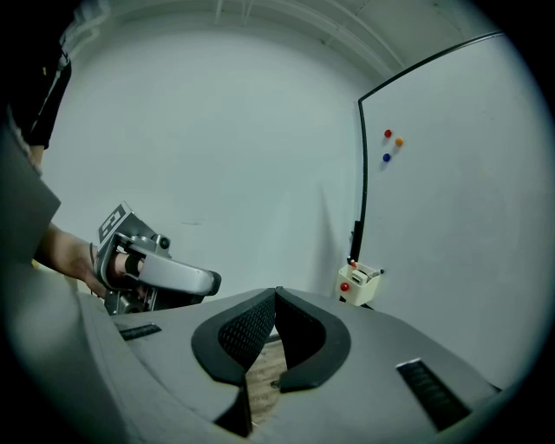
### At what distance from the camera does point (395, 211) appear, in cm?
~33.1 centimeters

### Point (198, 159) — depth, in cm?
~62.0 centimeters

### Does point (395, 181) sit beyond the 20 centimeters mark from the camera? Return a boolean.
true

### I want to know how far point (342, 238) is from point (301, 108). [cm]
~111.2 centimeters

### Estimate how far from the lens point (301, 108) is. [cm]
~81.3 centimeters

